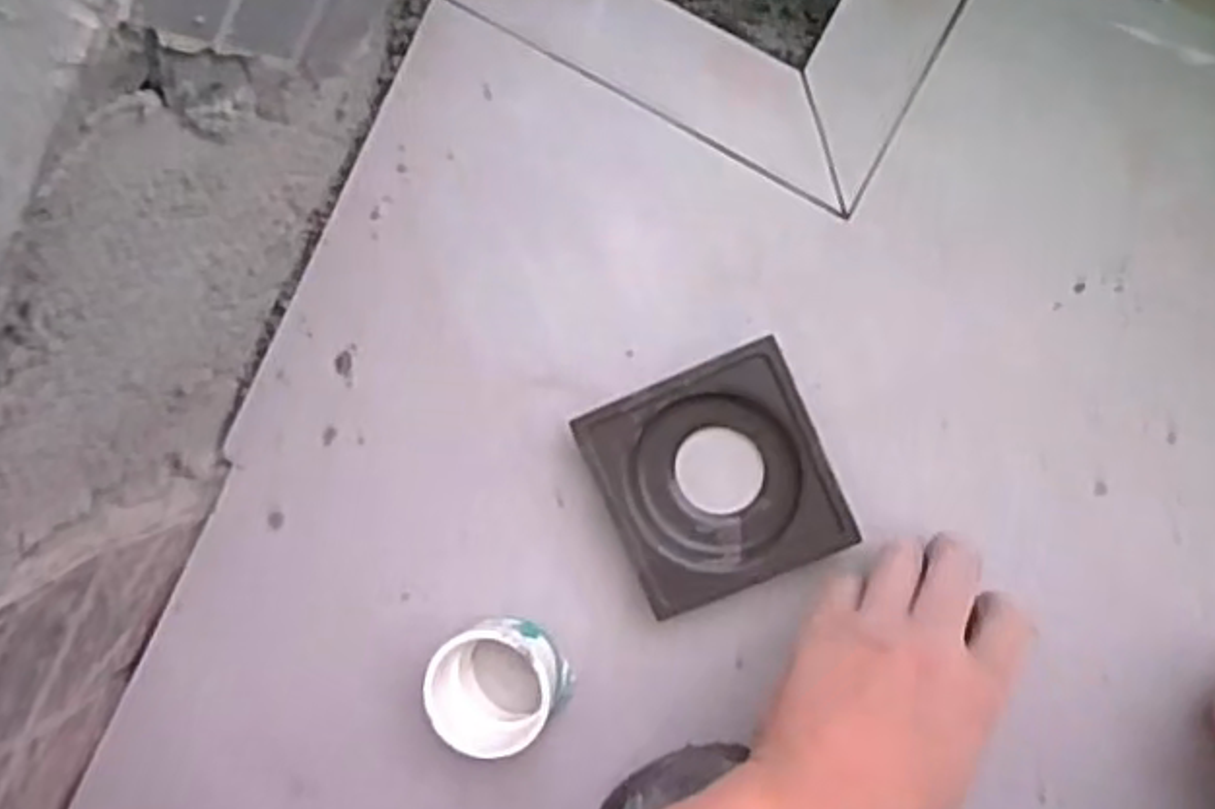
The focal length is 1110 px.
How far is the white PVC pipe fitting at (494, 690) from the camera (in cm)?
49.8
